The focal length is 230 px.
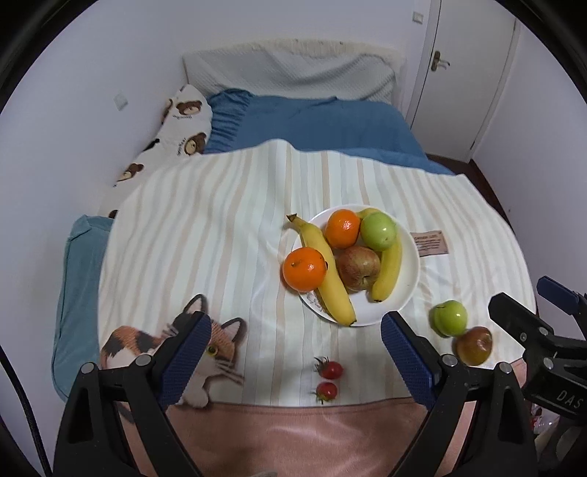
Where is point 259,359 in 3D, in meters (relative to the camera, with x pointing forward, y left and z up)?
(0.264, 0.045, -0.142)

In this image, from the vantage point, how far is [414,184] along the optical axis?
413mm

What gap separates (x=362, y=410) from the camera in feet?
0.765

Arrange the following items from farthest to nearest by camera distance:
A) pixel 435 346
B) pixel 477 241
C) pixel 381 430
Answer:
pixel 477 241 > pixel 435 346 > pixel 381 430

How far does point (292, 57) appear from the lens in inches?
40.69

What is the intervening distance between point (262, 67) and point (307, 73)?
0.293 meters

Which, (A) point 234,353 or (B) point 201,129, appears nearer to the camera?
(A) point 234,353

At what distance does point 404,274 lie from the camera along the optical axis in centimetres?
31.6

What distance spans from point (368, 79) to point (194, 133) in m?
1.133

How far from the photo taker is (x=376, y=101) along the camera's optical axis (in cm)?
121.7

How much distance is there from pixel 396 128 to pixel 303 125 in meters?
0.528

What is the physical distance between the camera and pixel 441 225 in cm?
34.3

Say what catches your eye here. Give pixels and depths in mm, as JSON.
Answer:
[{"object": "striped white bedspread", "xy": [220, 239], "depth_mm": 336}]

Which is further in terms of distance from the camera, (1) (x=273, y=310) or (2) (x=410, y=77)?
(2) (x=410, y=77)

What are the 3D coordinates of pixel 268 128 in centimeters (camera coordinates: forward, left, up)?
(104.5, 13.3, 62.7)

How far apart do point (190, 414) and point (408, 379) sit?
282 millimetres

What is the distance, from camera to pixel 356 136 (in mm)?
998

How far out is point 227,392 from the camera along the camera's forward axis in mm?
236
